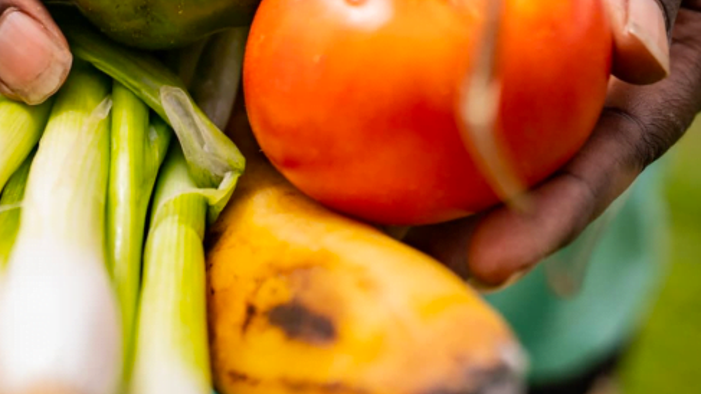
**Question:** Is the ripe banana at [353, 344] nearer than 10 cm to the camera or not? Answer yes or no.
**Answer:** no

**Question:** Can you measure the green onion at [59, 305] to the red tomato at [413, 65]?
**Answer:** About 9.0 cm apart.

**Question:** Based on this photo, what's the distance between the spot at [362, 367] and the ripe banana at [353, 344]?
**Answer:** Estimated: 0.6 cm.

**Question:** Along the viewing direction, how far away is the red tomato?
**Answer:** Somewhere near 30.7 cm.

**Question:** Compute the depth of the spot at [331, 262] in camera coordinates.
**Answer:** The spot at [331, 262] sits about 31.0 cm away.

**Question:** Tell me the distance from the viewpoint to the green onion at [59, 305].
**Answer:** Looks like 28.7 cm.

